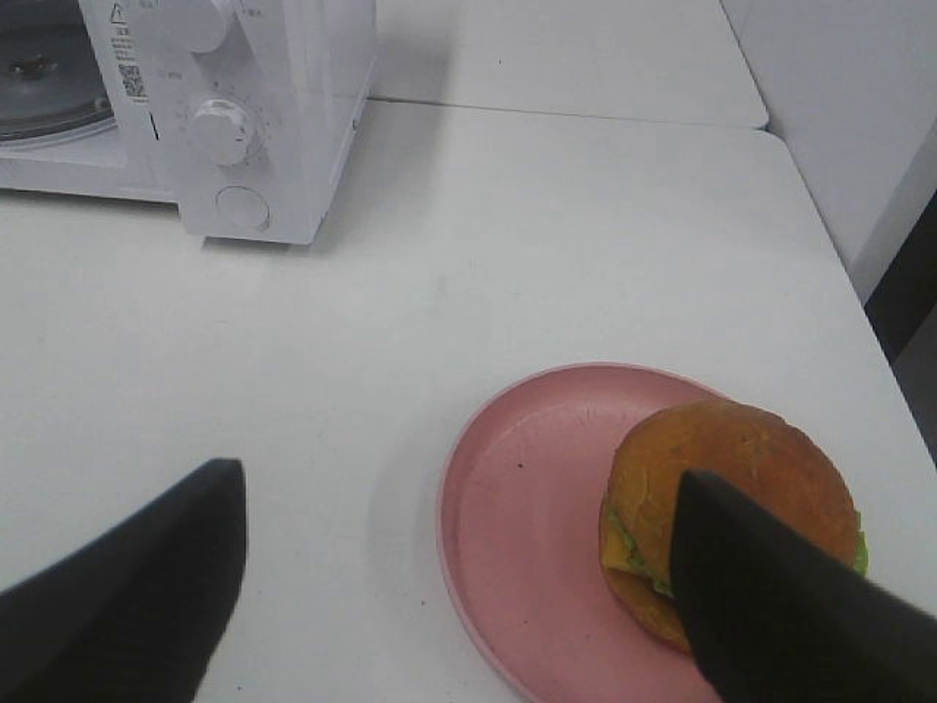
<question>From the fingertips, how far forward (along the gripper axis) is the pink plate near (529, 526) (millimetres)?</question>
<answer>~216 mm</answer>
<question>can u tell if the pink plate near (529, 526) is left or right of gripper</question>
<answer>right</answer>
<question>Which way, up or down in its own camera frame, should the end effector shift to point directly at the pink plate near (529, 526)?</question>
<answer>down</answer>
